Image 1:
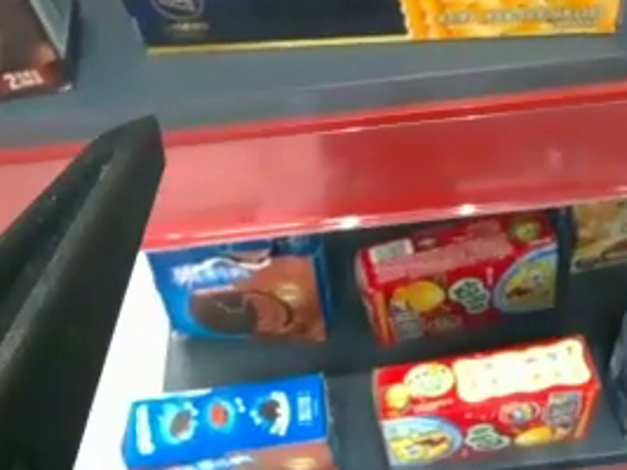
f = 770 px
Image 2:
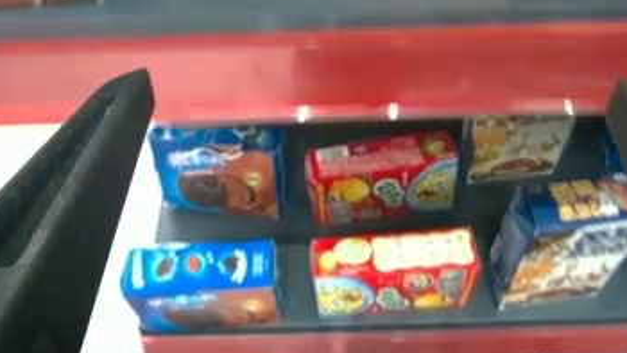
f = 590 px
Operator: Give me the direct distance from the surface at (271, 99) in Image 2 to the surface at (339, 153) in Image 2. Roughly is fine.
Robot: 32 cm
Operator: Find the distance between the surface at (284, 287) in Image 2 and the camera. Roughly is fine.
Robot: 59 cm
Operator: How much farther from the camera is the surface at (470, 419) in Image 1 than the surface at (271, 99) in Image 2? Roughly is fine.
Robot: 25 cm
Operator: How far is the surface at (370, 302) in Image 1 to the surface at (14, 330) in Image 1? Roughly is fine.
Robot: 49 cm
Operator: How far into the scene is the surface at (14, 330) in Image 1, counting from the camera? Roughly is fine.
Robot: 9 cm
